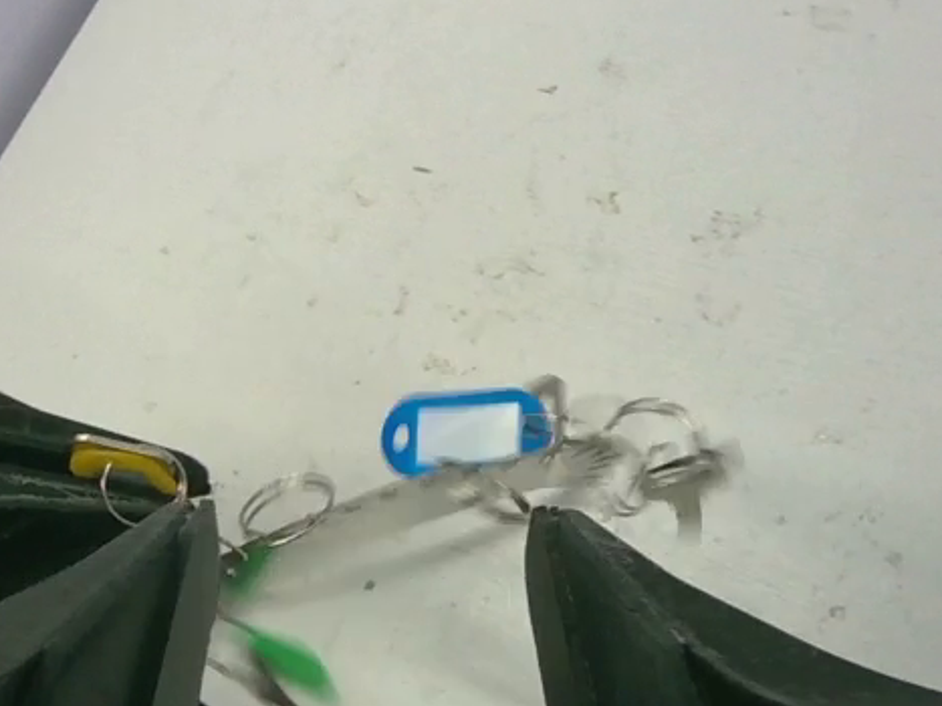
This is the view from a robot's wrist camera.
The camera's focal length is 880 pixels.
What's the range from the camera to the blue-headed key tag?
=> Roughly 22.6 cm from the viewpoint.
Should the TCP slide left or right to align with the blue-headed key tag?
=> Right.
